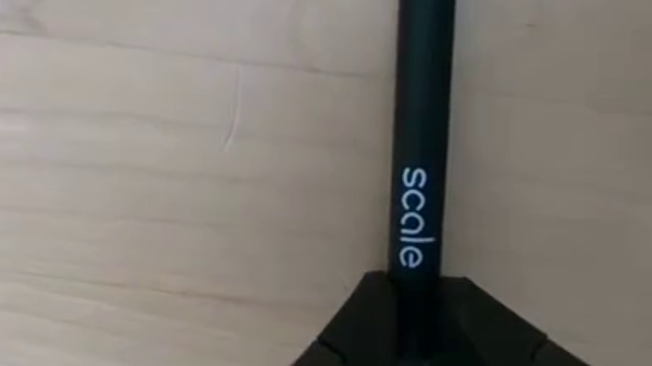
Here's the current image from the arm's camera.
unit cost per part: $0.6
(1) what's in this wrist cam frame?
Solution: A black pen-like stick with "scale" printed on it in white lies over a pale wood-look surface, with dark gripper fingers at the bottom edge.
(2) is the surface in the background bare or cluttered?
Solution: It's mostly bare, with just the one item and the gripper over it.
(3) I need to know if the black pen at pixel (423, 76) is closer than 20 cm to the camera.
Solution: Yes.
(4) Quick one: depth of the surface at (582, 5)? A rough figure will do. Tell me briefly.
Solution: Roughly 9 cm.
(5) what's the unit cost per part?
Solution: $0.6 per part
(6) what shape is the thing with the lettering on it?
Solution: It's a long, straight, thin rod.
